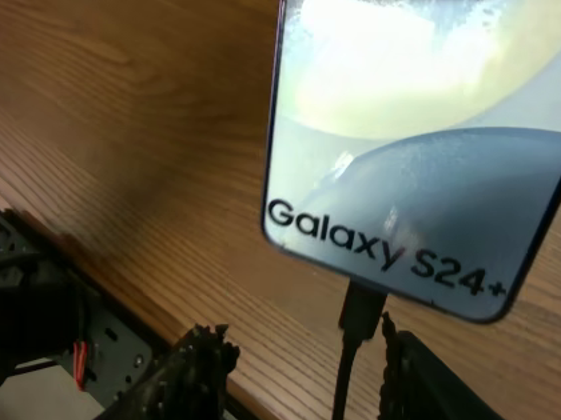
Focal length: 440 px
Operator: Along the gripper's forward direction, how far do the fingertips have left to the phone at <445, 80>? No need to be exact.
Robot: about 1 in
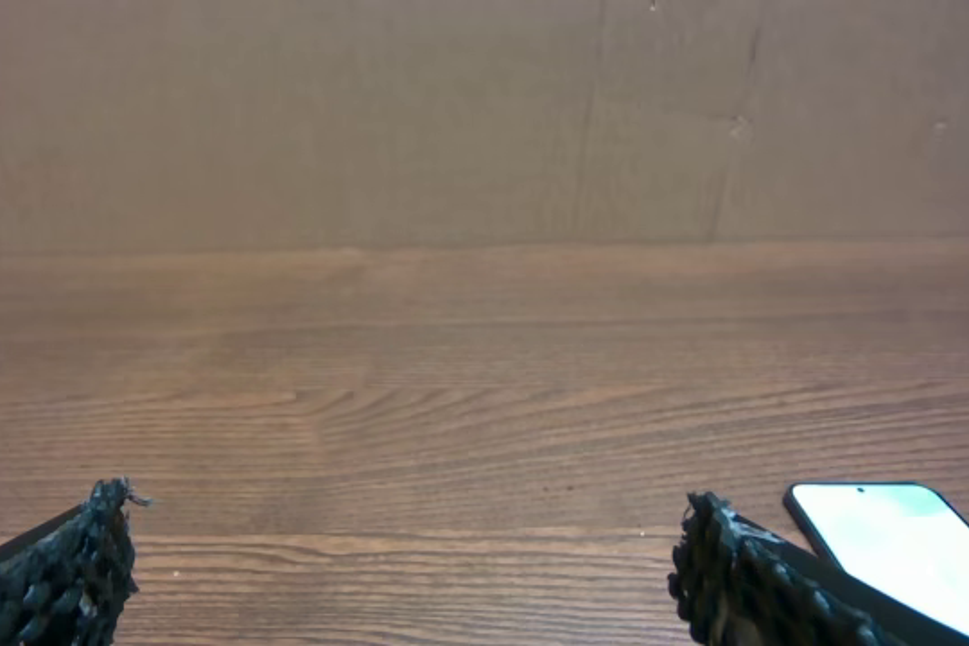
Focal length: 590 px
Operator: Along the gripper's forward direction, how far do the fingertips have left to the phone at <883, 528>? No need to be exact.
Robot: about 6 in
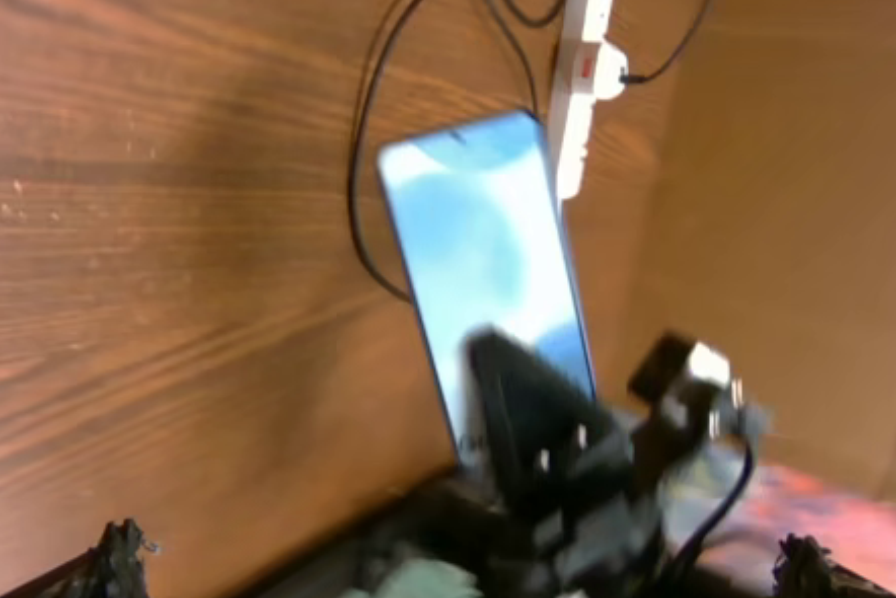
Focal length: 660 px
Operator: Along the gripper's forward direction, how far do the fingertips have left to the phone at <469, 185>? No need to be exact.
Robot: about 9 in
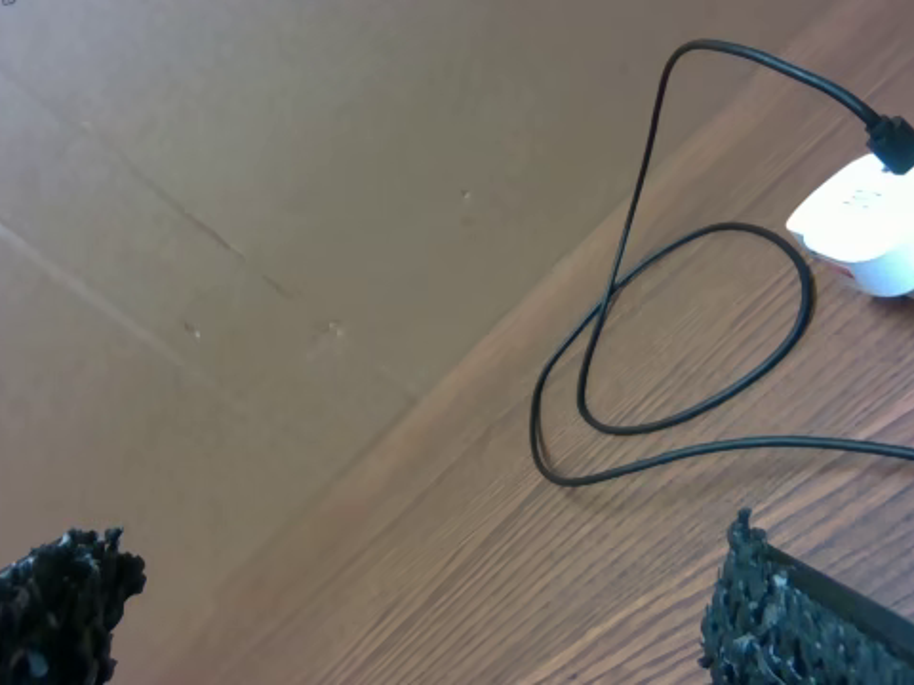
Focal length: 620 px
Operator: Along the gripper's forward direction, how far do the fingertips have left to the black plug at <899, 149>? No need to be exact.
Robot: about 7 in
